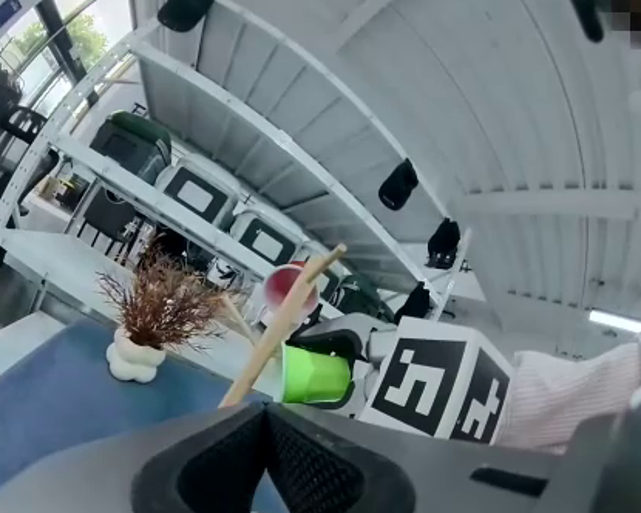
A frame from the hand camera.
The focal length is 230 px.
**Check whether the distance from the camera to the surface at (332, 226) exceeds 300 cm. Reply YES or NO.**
NO

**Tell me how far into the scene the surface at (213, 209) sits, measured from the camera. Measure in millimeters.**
823 mm

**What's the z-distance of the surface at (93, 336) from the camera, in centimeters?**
31.2 cm

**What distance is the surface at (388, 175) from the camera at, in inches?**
52.2 in

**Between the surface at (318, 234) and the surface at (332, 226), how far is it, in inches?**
8.6 in

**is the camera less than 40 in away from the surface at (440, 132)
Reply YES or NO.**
NO

